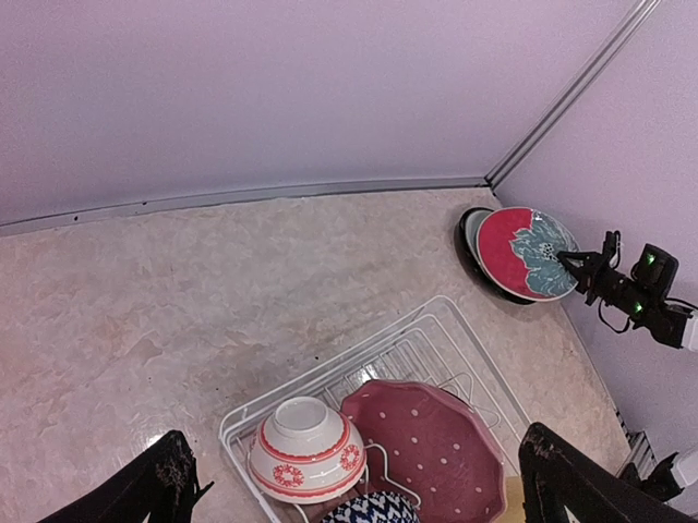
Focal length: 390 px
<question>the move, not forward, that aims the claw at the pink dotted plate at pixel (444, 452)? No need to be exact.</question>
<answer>8 centimeters right, 19 centimeters down</answer>
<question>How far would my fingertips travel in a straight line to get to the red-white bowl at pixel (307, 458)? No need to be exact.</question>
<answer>23 centimeters</answer>
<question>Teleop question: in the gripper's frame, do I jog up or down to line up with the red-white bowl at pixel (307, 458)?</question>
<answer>down</answer>
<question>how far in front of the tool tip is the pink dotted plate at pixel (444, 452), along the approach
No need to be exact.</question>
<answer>13 centimeters</answer>
